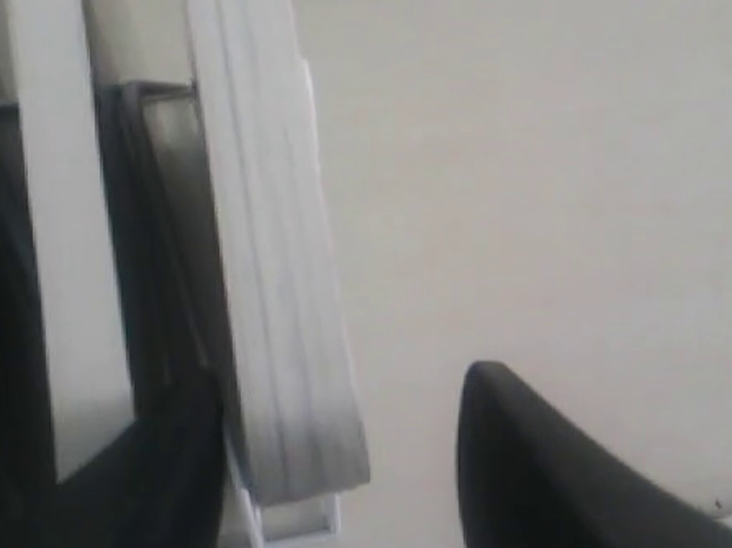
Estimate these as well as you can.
**Question:** Could you tell me the side and height adjustment to line the gripper up with the outermost book at (271, 285) in m? Tell me briefly.
**Answer:** Shift it 0.011 m to the left and 0.028 m up.

